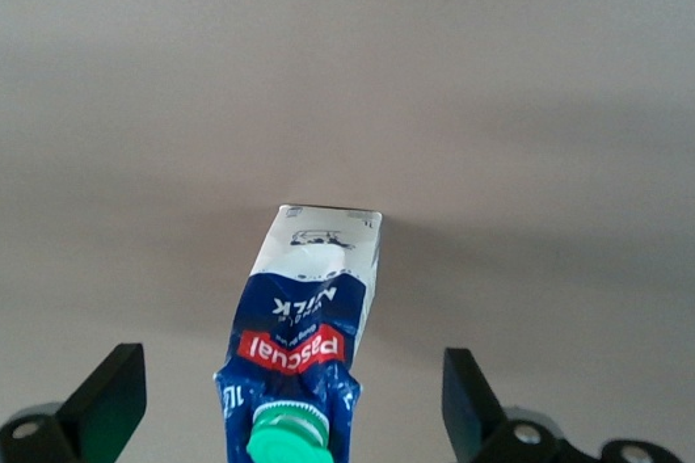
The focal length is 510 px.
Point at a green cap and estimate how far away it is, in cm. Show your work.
Location: (290, 434)
Edges: (248, 443), (327, 443)
Apparent size = 327 − 248 = 79 px
Physical size ≈ 3.0 cm
Depth = focal length × physical size / apparent size = 510 × 3.0 / 79 = 19.4 cm
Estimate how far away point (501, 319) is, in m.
0.381
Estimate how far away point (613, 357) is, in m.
0.379
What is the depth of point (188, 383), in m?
0.438
